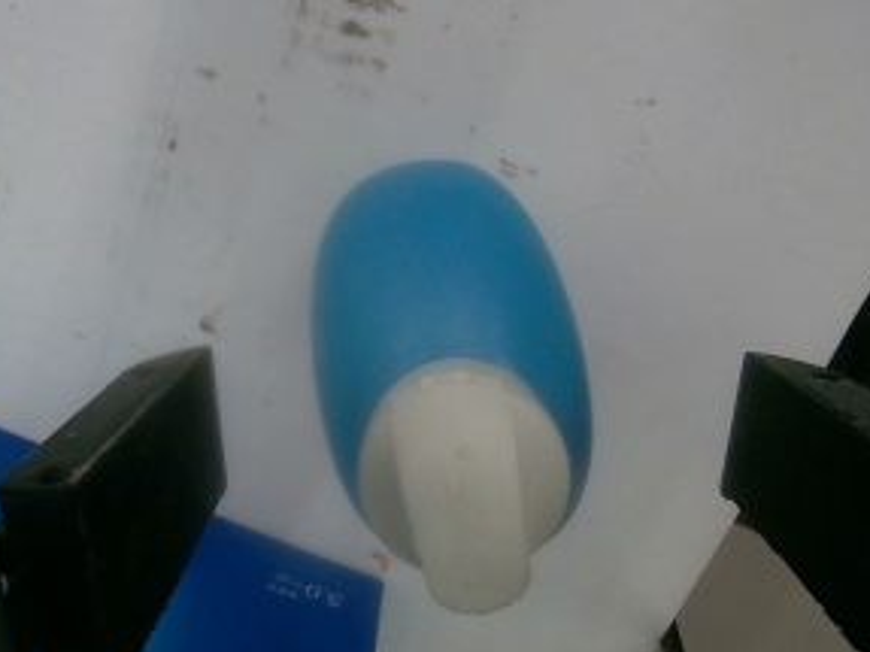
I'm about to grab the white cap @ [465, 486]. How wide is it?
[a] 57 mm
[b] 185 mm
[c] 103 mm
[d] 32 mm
d
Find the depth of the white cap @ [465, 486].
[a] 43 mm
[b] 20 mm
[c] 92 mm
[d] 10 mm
c
